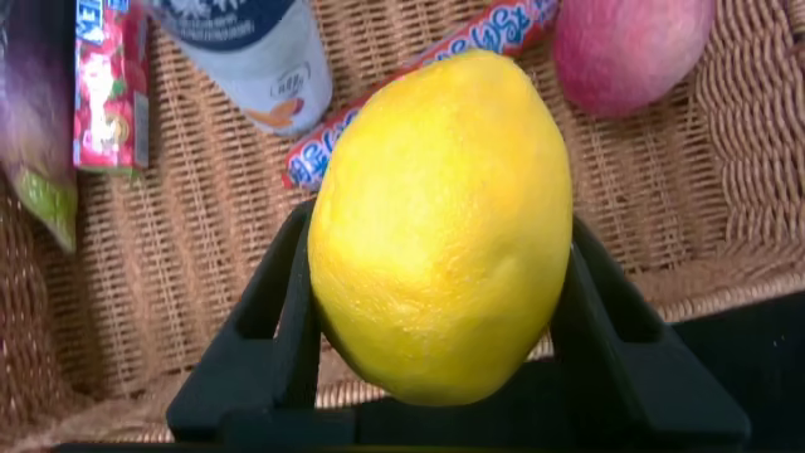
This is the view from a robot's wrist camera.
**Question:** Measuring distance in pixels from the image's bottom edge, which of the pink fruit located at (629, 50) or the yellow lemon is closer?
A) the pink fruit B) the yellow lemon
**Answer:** B

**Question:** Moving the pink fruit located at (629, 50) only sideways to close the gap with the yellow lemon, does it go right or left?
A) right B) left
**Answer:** B

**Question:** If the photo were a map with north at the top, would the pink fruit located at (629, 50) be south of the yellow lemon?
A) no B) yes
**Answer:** A

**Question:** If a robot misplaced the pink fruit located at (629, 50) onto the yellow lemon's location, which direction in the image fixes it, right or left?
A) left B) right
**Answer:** B

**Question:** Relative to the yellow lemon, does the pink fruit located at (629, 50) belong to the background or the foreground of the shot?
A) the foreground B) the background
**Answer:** B

